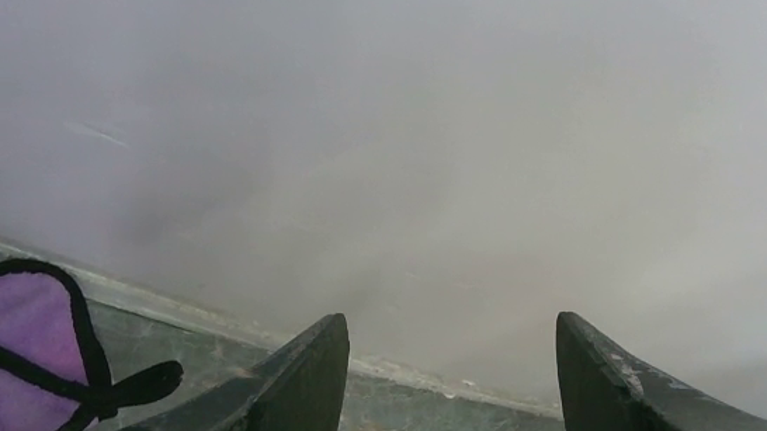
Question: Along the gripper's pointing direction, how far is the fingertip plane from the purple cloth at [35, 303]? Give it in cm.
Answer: 8.6

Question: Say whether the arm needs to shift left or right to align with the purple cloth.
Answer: left

